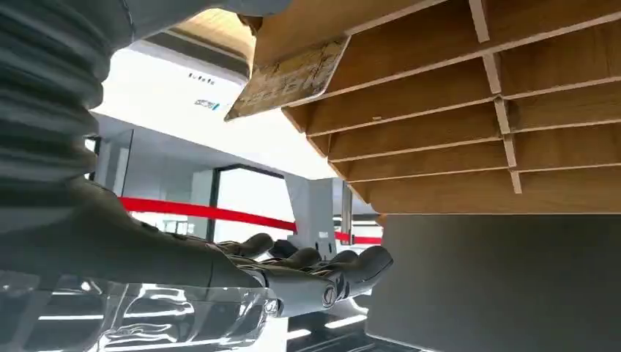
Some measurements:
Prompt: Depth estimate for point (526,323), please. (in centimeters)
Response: 21.0 cm

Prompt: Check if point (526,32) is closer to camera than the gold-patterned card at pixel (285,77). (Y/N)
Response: Y

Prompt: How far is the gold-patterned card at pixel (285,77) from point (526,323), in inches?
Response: 8.7 in

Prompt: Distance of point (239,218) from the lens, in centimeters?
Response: 139.7 cm

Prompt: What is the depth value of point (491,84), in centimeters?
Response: 13.0 cm

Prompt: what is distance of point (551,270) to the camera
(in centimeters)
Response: 21.8 cm

